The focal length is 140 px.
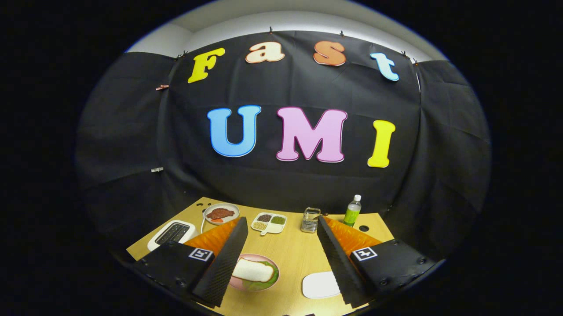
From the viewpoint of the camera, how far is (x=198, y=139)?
30.68 inches

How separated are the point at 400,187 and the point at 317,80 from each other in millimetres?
949

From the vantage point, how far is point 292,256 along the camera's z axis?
43.8 cm

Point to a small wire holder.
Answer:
(311, 220)

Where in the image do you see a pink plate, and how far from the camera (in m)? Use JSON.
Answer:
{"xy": [253, 257], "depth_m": 0.413}

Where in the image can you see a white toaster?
[172,233]

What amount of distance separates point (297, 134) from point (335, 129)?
0.20 m

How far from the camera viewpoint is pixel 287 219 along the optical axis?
0.70m

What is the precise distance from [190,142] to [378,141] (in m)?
1.15

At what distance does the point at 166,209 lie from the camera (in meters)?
0.75

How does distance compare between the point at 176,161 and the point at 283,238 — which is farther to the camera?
the point at 176,161

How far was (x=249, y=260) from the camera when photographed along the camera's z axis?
399 mm

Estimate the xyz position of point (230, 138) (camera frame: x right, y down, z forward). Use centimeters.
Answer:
(-31.0, -16.4, 75.9)

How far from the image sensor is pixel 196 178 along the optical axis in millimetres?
865

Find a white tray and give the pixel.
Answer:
[319,285]

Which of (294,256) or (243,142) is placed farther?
(243,142)

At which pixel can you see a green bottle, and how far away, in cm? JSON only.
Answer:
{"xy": [352, 211], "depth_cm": 55.2}

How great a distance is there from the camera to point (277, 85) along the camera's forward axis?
0.66 m

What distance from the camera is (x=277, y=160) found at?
0.77m

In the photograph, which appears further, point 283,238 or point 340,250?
point 283,238

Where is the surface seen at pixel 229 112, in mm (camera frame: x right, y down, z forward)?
(-313, -329, 716)

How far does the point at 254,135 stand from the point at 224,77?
1.586 feet
